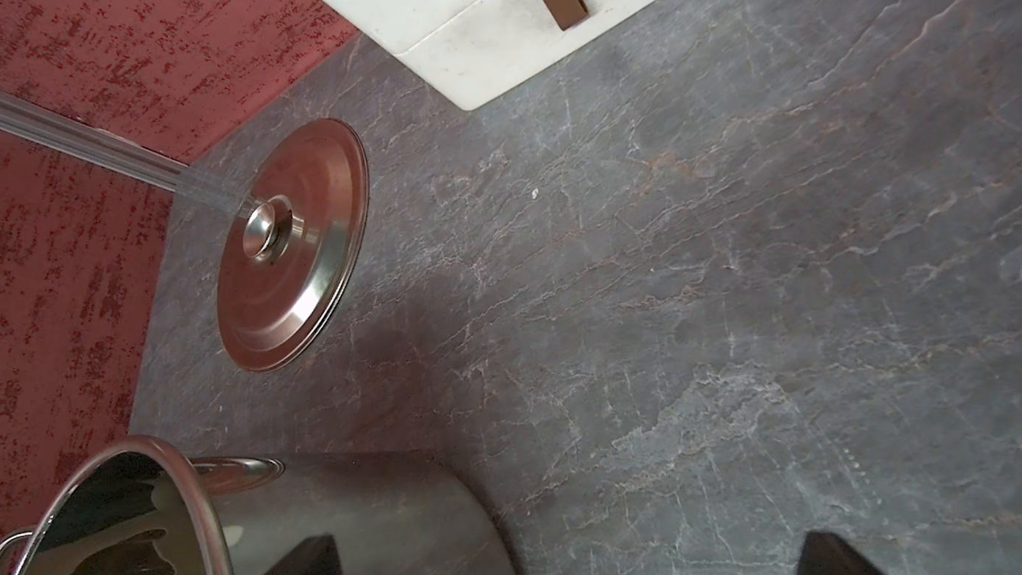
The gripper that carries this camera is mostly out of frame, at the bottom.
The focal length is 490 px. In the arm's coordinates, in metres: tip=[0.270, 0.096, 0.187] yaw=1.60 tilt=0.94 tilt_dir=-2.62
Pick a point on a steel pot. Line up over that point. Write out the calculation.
Steel pot: pixel (162, 533)
Going straight down, the gripper lands at: (767, 506)
Gap right in the image ≈ -0.343 m
Gap up in the image ≈ -0.025 m
Image right, in the arm's axes = (cos(yaw), sin(yaw)) = (cos(1.60), sin(1.60)) = (-0.029, 1.000)
Image up, in the arm's axes = (-sin(yaw), cos(yaw)) = (-1.000, -0.029)
Move = gap right · image right + gap up · image up = -0.343 · (-0.029, 1.000) + (-0.025) · (-1.000, -0.029) = (0.035, -0.342) m
Target = tip + move = (0.270, 0.096) + (0.035, -0.342) = (0.305, -0.246) m
Distance to move = √(0.035² + (-0.342)²) = 0.344 m
Already lined up (within 0.02 m)? 0.344 ≥ 0.02, so no
